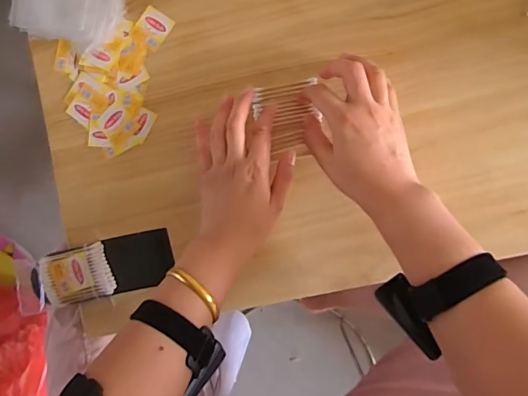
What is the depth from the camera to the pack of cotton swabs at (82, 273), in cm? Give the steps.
Opposite edges: (41, 287), (110, 268)
Real span across the line of sight ≈ 8.2 cm
Apparent span = √((110 − 41)² + (287 − 268)²) = 72 px
Focal length ≈ 420 px
Distance from the camera = focal length × real span / apparent span = 420 × 8.2 / 72 = 47.8 cm
